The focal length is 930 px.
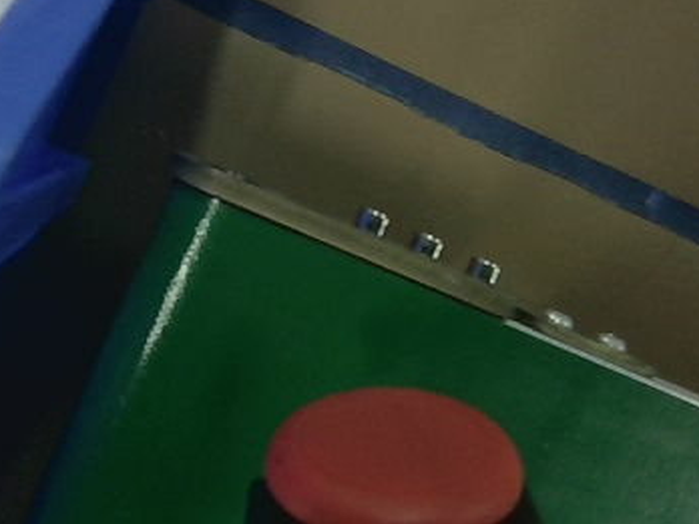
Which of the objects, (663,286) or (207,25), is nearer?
(207,25)

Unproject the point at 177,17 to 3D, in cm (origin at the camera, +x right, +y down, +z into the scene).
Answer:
(-4.8, -6.8, 25.4)

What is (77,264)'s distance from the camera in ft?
0.850

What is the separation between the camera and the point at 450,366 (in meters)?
0.208

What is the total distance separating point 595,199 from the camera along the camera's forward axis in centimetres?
28.3

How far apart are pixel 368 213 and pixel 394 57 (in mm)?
46

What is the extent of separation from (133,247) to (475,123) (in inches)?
4.14

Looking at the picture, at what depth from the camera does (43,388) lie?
0.861 ft

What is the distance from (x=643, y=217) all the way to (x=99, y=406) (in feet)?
0.568

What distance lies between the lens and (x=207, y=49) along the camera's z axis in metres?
0.257

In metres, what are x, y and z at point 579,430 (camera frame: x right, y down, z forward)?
(0.052, 0.038, 0.216)

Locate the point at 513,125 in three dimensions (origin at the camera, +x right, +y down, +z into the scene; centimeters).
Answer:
(4.8, -4.0, 27.6)

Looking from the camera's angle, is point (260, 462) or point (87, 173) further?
point (87, 173)

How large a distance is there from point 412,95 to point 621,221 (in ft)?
0.247

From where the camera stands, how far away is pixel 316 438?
15.3cm

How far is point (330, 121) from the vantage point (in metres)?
0.265

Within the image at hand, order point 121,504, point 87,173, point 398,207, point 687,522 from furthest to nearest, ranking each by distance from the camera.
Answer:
point 398,207
point 87,173
point 687,522
point 121,504

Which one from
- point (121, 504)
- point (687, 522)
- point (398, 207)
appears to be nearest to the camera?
point (121, 504)

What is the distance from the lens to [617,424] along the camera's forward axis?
0.712 feet

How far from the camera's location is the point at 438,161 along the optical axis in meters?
0.272

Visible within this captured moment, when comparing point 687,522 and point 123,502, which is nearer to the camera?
point 123,502

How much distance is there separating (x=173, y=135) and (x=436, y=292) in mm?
97

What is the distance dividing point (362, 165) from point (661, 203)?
93 millimetres
